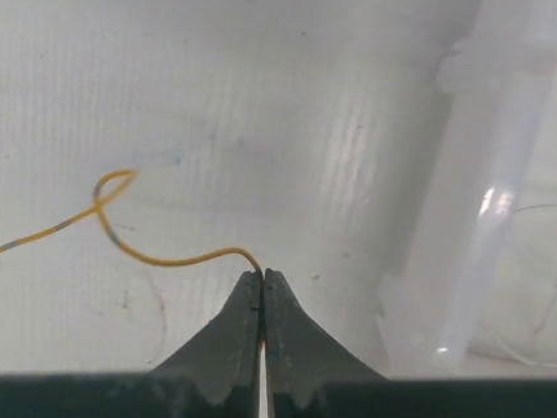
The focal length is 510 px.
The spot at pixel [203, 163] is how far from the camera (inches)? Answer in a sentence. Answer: The spot at pixel [203, 163] sits about 8.4 inches away.
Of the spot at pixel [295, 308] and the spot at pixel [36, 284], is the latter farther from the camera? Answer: yep
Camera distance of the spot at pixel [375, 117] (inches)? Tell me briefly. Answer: 8.2 inches or so.
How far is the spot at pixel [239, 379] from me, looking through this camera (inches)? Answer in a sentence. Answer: It's about 2.9 inches away.
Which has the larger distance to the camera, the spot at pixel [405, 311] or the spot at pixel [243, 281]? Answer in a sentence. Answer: The spot at pixel [405, 311], it's more distant.
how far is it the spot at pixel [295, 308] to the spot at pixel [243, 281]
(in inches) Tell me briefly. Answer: Close to 1.0 inches.
